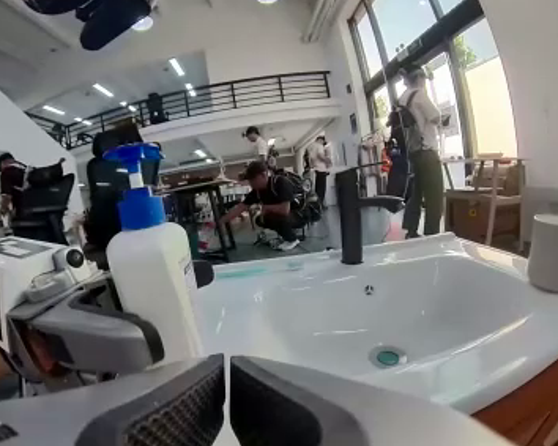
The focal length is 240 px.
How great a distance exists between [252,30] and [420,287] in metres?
7.428

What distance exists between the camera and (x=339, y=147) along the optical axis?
6470 millimetres

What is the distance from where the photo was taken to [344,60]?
205.09 inches

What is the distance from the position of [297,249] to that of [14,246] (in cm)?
242.3

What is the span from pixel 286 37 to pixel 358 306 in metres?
7.477

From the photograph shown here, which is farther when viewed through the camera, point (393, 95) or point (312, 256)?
point (393, 95)

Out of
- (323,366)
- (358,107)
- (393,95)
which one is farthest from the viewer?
(358,107)

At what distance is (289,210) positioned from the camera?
2550 millimetres

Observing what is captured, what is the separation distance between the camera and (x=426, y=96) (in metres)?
1.790

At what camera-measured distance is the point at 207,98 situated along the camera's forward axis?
5.819 m

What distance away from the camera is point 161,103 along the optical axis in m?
5.698

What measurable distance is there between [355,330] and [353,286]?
0.079 m

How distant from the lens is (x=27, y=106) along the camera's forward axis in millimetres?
4384

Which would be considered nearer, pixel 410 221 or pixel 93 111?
pixel 410 221

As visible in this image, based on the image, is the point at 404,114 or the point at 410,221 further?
the point at 410,221

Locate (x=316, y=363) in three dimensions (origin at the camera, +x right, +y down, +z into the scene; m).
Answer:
(0.066, 0.220, 0.347)

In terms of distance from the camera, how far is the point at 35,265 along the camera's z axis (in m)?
0.120

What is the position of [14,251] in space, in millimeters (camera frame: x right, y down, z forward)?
(-201, 19, 113)

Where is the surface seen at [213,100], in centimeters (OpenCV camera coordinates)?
(-164.2, -333.6, 583.2)

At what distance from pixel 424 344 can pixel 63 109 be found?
9.020 m

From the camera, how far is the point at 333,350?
369mm

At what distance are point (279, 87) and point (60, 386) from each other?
22.796 feet

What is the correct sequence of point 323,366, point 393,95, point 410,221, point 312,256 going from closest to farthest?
point 323,366
point 312,256
point 410,221
point 393,95
